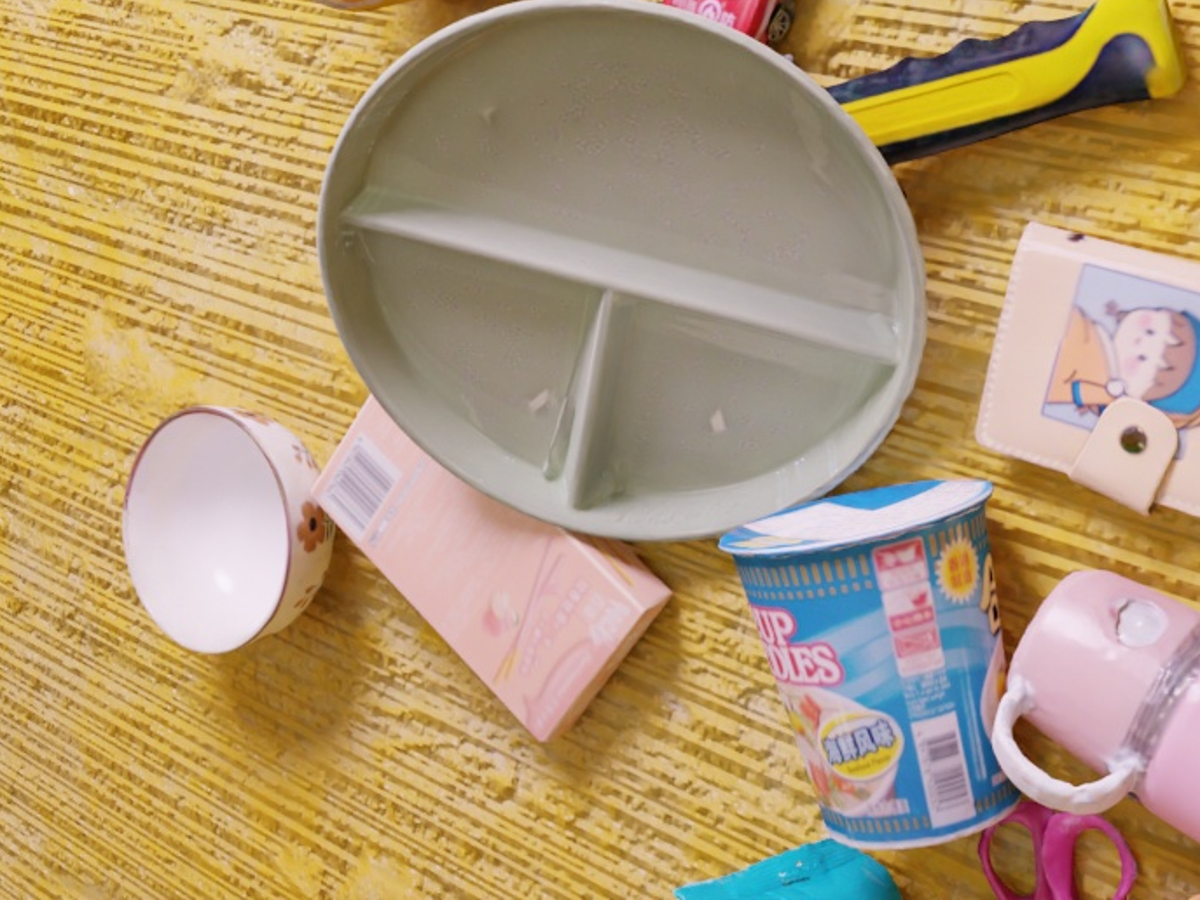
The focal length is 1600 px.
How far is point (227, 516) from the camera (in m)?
0.73
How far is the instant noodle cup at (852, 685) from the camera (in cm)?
56.2
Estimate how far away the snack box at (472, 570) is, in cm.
68.8
